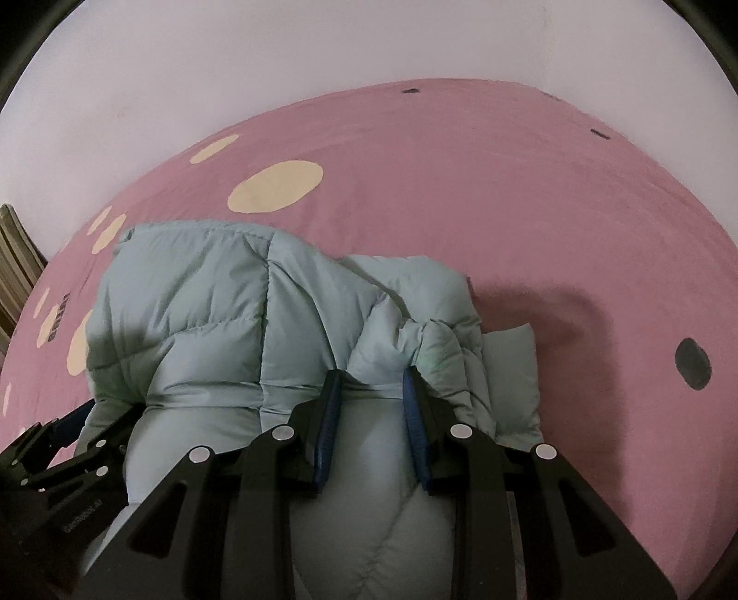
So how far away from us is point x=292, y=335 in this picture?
113 millimetres.
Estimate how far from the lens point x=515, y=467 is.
61 millimetres.
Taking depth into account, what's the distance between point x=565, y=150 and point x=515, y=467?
334 millimetres.
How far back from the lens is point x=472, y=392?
98 millimetres.
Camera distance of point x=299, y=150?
293 millimetres.
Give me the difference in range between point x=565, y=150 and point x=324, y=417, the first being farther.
146 millimetres.
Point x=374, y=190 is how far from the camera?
210 millimetres.
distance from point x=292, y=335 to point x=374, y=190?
147 millimetres.
